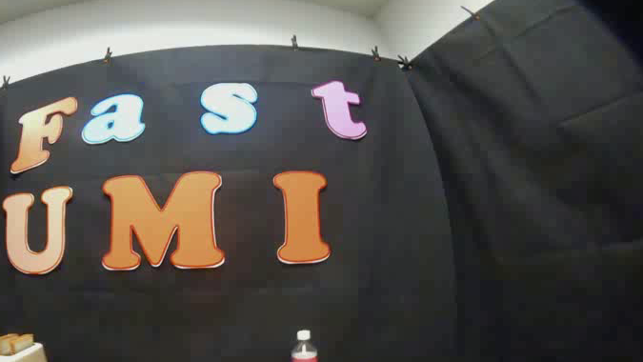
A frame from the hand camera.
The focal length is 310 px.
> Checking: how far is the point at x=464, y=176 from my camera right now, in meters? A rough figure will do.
0.97 meters
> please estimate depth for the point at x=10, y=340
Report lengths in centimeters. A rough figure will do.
32 centimeters
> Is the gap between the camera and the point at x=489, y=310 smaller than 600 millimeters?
No
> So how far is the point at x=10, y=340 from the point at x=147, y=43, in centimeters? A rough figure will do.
130 centimeters
